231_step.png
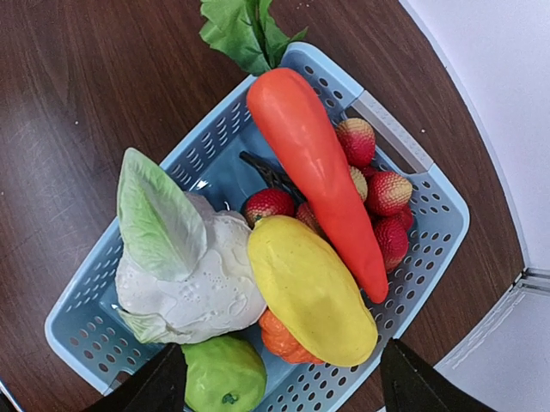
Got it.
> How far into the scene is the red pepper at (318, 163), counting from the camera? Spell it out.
seventeen centimetres
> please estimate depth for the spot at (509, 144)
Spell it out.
thirty-one centimetres
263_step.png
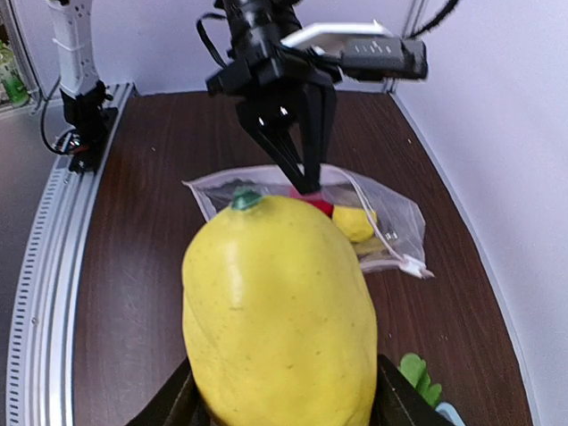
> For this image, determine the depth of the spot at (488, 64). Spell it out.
forty-five centimetres
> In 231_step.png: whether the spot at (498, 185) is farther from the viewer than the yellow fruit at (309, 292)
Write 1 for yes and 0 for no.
1
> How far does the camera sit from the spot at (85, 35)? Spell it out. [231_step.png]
twenty-four centimetres
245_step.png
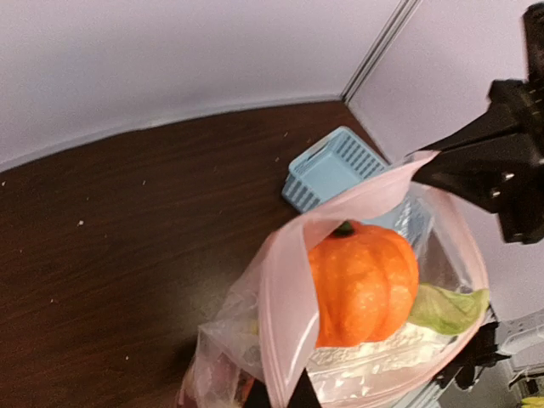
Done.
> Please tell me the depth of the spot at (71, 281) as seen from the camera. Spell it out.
thirty-six centimetres
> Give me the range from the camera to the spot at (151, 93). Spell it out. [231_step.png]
twenty-five centimetres
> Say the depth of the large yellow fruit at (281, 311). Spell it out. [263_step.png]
six centimetres
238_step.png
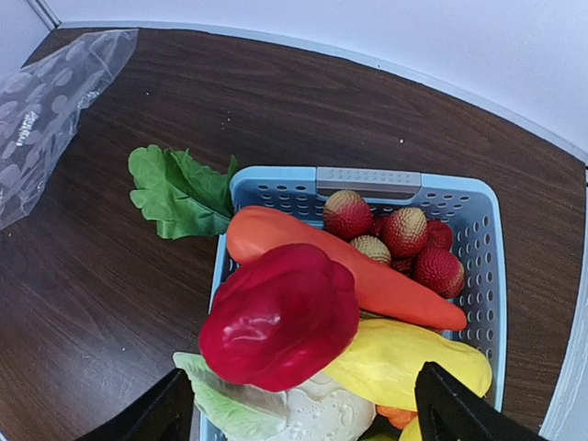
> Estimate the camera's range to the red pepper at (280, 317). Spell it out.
thirteen centimetres
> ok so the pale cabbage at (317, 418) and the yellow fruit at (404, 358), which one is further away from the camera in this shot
the pale cabbage
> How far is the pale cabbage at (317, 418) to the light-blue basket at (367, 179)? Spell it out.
seventeen centimetres
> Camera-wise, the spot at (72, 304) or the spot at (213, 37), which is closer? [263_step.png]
the spot at (72, 304)
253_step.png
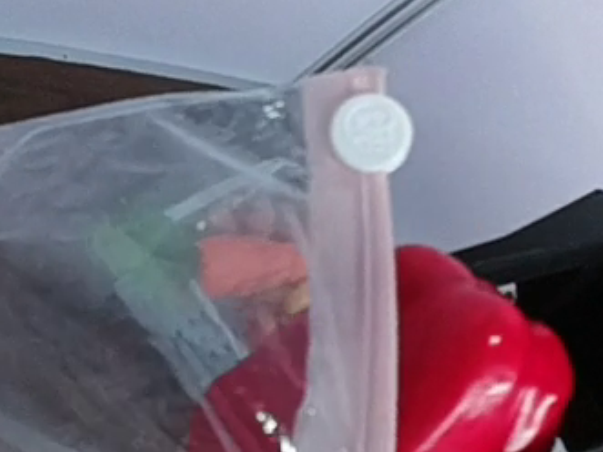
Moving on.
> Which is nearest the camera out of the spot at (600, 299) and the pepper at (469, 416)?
the pepper at (469, 416)
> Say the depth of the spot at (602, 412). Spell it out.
sixteen centimetres
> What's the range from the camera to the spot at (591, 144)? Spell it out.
sixty-four centimetres
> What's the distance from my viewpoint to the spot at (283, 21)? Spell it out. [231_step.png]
twenty-eight centimetres
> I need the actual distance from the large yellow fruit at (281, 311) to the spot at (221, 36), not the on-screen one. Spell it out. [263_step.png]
seventy-three centimetres
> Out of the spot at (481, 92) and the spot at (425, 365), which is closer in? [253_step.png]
the spot at (425, 365)
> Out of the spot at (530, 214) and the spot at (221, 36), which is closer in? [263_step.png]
the spot at (530, 214)
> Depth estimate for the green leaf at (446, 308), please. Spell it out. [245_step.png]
fourteen centimetres
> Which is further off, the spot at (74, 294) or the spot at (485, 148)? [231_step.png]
the spot at (485, 148)
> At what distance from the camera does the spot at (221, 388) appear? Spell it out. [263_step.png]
six centimetres
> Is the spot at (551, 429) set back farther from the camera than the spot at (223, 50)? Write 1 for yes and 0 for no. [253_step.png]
0
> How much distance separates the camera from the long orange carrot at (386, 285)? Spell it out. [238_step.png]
nineteen centimetres
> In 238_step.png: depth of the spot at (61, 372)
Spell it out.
twenty-six centimetres
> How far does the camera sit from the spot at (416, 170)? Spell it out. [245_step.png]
fifteen centimetres
